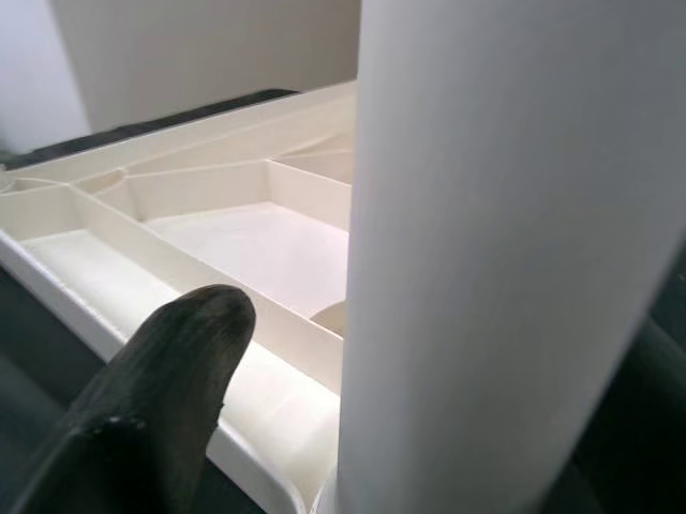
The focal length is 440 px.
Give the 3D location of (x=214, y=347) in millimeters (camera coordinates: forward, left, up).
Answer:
(73, 22, -16)

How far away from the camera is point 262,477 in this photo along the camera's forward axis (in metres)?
0.102

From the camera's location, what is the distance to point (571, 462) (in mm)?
65

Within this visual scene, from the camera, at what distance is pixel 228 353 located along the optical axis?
77 millimetres

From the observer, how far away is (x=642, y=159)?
0.048 meters

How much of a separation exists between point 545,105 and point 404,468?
5.4 centimetres

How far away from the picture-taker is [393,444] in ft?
0.214

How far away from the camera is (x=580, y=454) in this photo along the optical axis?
0.064 metres

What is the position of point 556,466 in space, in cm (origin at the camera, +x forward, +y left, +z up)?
(6.4, -3.2, -3.2)

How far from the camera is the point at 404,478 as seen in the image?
0.067m

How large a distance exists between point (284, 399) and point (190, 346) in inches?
3.58

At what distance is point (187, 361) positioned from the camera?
2.62 inches

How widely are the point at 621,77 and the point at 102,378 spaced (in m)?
0.076

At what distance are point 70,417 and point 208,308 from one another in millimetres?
26

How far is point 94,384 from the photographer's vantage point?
63 mm

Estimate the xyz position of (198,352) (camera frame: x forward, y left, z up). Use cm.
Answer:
(6.9, 2.3, -1.6)
